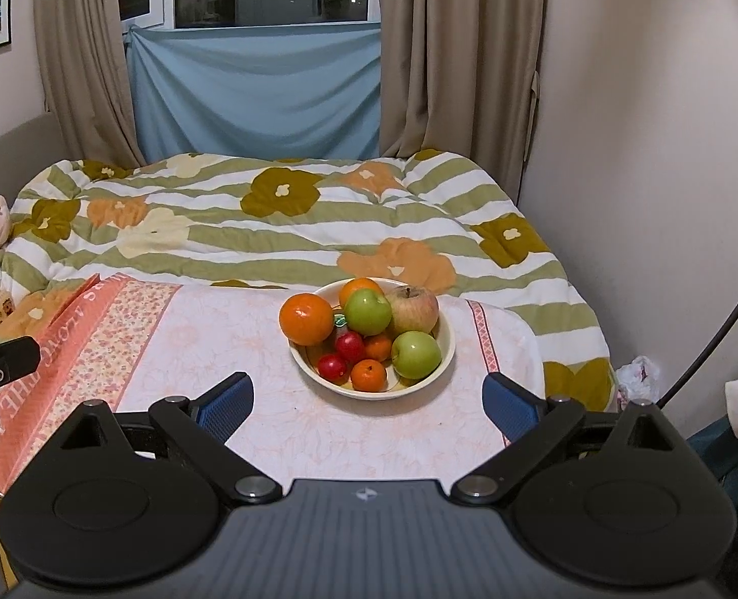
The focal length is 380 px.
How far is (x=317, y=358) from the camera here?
44.2cm

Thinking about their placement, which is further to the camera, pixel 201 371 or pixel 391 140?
pixel 391 140

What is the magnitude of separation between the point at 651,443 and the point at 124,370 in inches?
20.50

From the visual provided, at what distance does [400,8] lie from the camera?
1025 mm

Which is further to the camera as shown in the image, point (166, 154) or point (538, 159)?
point (166, 154)

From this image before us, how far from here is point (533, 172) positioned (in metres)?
1.39

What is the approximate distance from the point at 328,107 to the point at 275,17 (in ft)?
1.58

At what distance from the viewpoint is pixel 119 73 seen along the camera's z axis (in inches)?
44.51

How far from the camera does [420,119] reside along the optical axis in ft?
4.09

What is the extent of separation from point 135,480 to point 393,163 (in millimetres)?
1460

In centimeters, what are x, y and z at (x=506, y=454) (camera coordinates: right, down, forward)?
(2.8, 3.1, 6.8)

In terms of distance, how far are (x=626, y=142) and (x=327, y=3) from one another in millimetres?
1256

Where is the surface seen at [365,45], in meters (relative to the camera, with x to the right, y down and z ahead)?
(-0.010, -1.045, 1.303)

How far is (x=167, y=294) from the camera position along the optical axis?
53.1 centimetres

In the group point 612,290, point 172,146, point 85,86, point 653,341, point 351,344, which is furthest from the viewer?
point 172,146

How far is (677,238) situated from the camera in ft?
2.22

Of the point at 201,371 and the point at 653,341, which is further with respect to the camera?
the point at 653,341

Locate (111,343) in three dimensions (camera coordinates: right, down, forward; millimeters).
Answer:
(-364, 65, 444)

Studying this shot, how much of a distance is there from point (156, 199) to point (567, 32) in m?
1.55

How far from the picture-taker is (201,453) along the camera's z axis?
0.220 feet

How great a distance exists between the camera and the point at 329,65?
53.36 inches

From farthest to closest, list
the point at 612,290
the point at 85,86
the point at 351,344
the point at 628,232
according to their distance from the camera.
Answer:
the point at 85,86, the point at 612,290, the point at 628,232, the point at 351,344

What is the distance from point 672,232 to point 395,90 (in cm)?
105.2
